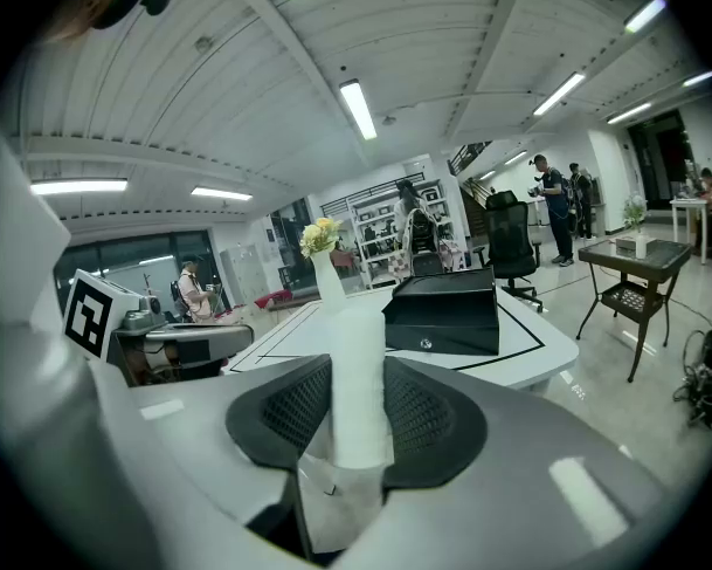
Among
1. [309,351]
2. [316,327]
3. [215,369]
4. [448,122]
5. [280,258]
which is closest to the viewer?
[215,369]

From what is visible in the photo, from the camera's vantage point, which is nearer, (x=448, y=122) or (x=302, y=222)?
(x=448, y=122)

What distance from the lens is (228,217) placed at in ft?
13.348

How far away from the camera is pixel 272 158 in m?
2.489

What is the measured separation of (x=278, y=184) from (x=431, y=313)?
438.0 centimetres

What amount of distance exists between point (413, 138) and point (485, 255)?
2.989 meters

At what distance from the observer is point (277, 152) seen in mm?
2379

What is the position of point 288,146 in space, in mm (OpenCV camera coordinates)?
(-1132, -2246, 2320)

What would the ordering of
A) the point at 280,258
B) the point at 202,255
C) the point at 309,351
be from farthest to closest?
the point at 280,258 > the point at 202,255 > the point at 309,351

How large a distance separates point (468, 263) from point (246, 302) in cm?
513.0

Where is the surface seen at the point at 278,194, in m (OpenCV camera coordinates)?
(-1.927, -2.208, 3.865)

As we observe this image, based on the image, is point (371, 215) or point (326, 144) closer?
point (326, 144)

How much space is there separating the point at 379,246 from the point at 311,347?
12.434 ft

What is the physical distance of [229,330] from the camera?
15.9 centimetres

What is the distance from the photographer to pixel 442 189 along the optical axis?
10.063ft

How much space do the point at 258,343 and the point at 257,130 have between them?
8.906 feet

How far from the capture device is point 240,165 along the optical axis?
2306mm

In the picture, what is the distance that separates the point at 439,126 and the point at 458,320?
4.145 metres

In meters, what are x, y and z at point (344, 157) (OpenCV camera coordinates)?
(-0.261, -2.686, 3.201)

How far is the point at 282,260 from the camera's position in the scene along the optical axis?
5016 mm

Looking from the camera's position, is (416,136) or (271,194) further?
(271,194)

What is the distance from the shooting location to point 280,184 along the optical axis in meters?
3.557

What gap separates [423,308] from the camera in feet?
1.365
